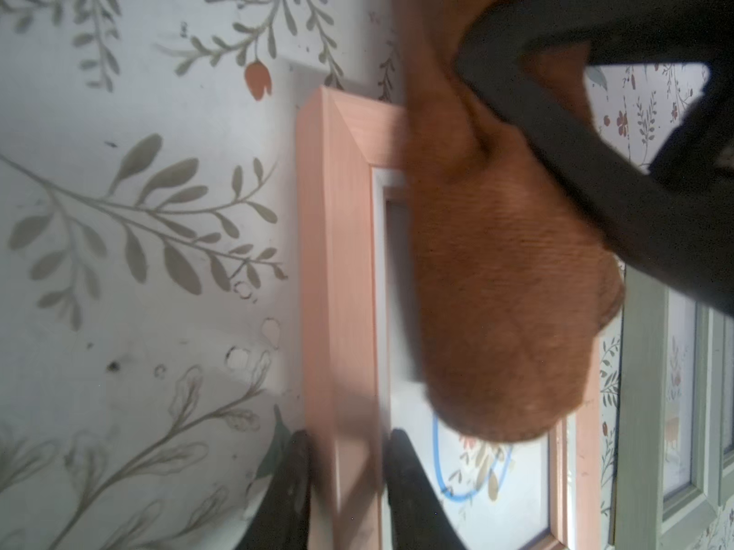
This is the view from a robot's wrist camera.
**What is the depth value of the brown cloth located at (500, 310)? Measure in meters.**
0.081 m.

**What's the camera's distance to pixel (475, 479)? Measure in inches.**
4.7 in.

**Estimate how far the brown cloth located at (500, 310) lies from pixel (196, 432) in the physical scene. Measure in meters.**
0.084 m.

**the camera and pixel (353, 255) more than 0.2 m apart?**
No.

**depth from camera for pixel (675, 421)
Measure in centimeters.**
23.8 cm.

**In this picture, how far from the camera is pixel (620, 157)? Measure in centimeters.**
7.2 cm.

